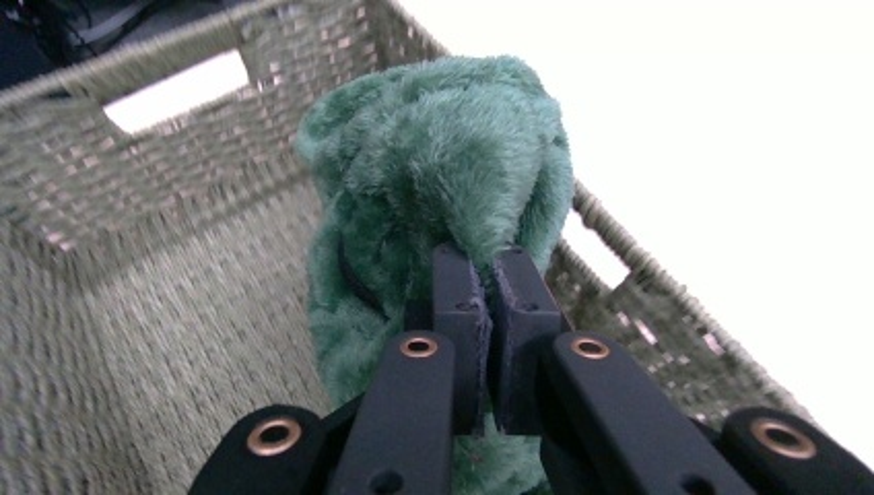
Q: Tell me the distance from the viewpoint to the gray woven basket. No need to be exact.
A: 29 cm
